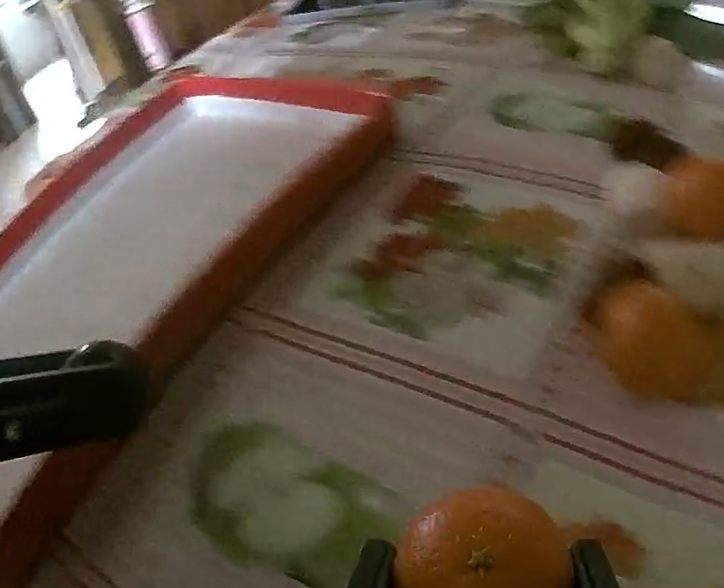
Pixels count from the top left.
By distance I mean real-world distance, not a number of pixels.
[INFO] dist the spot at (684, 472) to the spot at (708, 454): 1 cm
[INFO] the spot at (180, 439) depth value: 21 cm
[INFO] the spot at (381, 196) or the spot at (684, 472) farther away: The spot at (381, 196)
